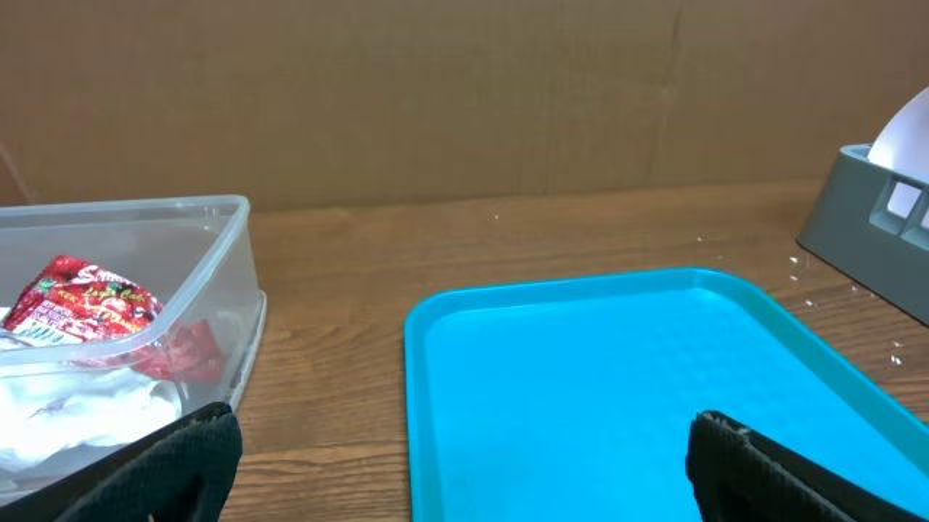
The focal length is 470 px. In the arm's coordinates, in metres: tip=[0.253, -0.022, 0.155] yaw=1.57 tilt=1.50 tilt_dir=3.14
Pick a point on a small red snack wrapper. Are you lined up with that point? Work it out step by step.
Small red snack wrapper: at (82, 305)
Where the gripper would land if lowered vertically: below the image
Error right in the image: about -0.255 m
Error up in the image: about 0.188 m
Image right, in the arm's axes = (cos(yaw), sin(yaw)) = (cos(1.57), sin(1.57)) = (0.001, 1.000)
Image up, in the arm's axes = (-sin(yaw), cos(yaw)) = (-1.000, 0.001)
Move = error right * image right + error up * image up = -0.255 * (0.001, 1.000) + 0.188 * (-1.000, 0.001) = (-0.188, -0.255) m
Target = tip + move = (0.253, -0.022) + (-0.188, -0.255) = (0.065, -0.277) m
Distance to move = sqrt((-0.188)^2 + (-0.255)^2) = 0.317 m
Lined up (within 0.02 m)? 0.317 >= 0.02, so no
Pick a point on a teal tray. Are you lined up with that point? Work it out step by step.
Teal tray: at (566, 370)
Where the gripper would land if lowered vertically: below the image
Error right in the image: about 0.072 m
Error up in the image: about 0.192 m
Image right, in the arm's axes = (cos(yaw), sin(yaw)) = (cos(1.57), sin(1.57)) = (0.001, 1.000)
Image up, in the arm's axes = (-sin(yaw), cos(yaw)) = (-1.000, 0.001)
Move = error right * image right + error up * image up = 0.072 * (0.001, 1.000) + 0.192 * (-1.000, 0.001) = (-0.192, 0.072) m
Target = tip + move = (0.253, -0.022) + (-0.192, 0.072) = (0.061, 0.050) m
Distance to move = sqrt((-0.192)^2 + 0.072^2) = 0.205 m
Lined up (within 0.02 m)? 0.205 >= 0.02, so no
